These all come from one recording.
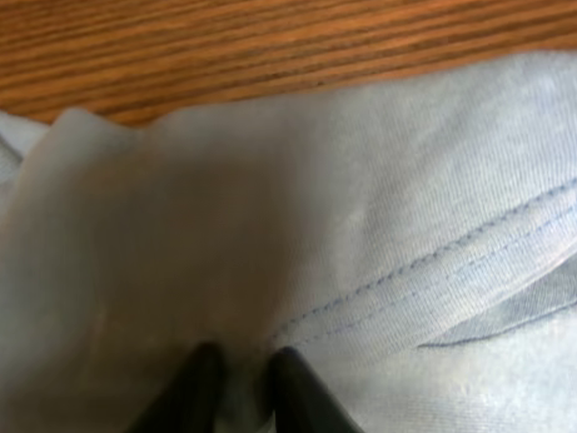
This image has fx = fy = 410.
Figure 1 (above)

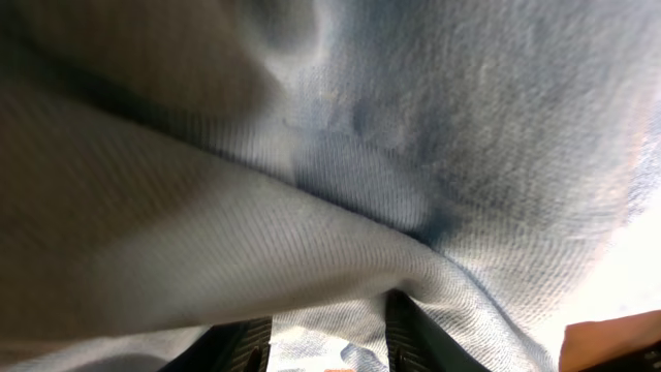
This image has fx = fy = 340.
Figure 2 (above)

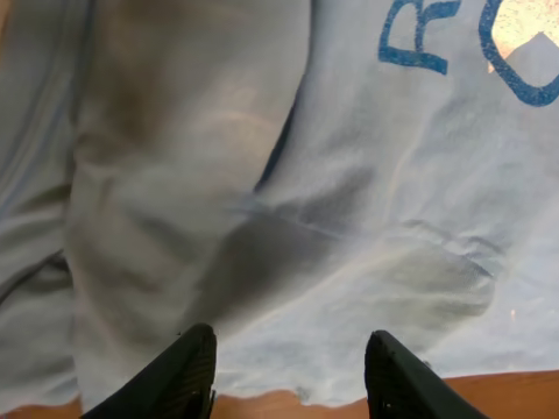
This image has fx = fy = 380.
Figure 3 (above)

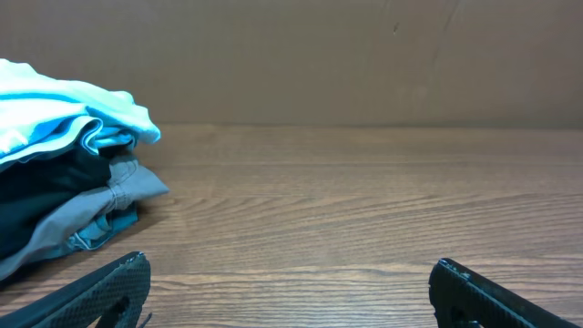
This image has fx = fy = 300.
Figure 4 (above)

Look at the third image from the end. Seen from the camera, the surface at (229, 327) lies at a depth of 7 centimeters.
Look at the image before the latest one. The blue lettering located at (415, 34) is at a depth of 14 centimeters.
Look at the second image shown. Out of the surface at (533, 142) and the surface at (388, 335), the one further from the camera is the surface at (388, 335).
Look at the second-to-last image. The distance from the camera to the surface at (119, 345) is 17 centimeters.
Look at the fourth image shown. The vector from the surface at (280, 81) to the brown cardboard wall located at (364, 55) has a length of 17 centimeters.
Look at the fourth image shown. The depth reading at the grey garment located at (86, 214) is 27 centimeters.
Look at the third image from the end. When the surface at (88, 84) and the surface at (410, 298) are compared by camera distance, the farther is the surface at (410, 298).
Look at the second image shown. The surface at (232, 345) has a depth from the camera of 6 centimeters.
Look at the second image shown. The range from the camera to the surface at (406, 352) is 7 centimeters.
